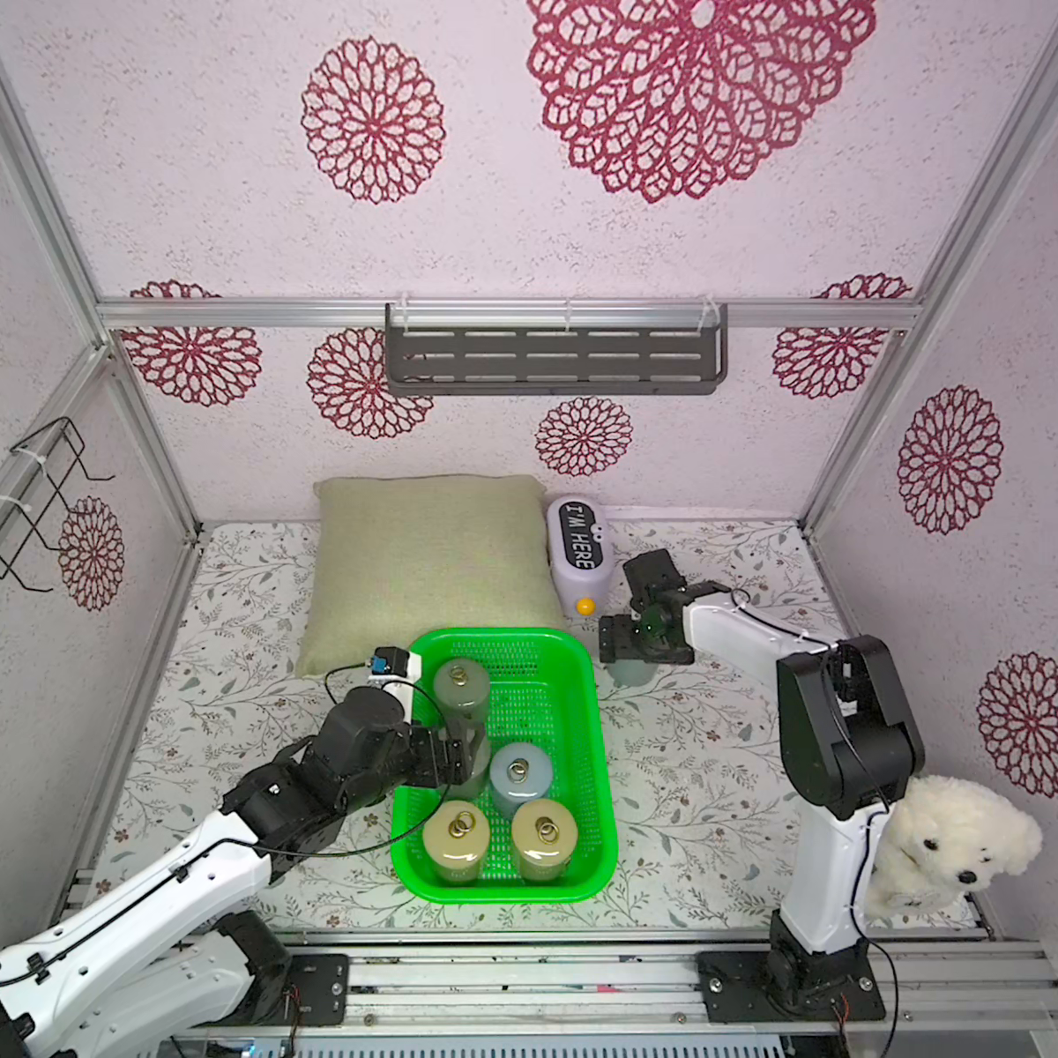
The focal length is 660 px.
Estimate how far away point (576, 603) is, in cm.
105.2
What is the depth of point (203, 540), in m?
1.258
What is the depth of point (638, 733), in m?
0.970
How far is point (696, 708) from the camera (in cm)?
99.4
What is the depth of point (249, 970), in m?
0.632
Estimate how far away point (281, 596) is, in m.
1.139
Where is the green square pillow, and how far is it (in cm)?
(460, 553), 101.9 cm
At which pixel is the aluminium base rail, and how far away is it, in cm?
(399, 983), 77.3 cm
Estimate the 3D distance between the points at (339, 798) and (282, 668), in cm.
50.4
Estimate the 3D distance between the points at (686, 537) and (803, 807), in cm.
70.2
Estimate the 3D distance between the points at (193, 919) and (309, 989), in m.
0.331
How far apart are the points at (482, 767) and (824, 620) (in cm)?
65.6
